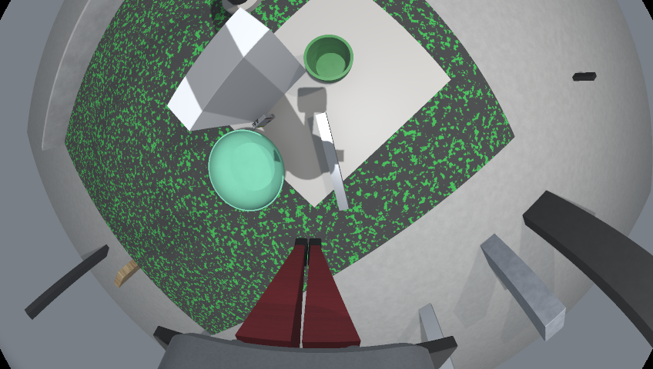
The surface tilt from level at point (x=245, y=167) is 0 degrees.
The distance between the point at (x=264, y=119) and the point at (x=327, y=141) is 0.119 metres.
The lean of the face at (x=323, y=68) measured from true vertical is 90 degrees.
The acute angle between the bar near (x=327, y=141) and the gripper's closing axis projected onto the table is 75 degrees.
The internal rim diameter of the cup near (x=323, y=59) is 0.069 metres.
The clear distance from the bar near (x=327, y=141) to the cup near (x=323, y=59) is 0.054 metres.
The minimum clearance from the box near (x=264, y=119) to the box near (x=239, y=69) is 0.005 metres.
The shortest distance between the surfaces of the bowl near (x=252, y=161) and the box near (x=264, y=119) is 0.007 metres.
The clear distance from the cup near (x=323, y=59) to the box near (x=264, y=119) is 0.105 metres.
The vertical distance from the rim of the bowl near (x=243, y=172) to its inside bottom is 0.042 metres.
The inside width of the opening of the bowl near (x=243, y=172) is 0.156 metres.
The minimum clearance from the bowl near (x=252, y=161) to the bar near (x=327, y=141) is 0.078 metres.
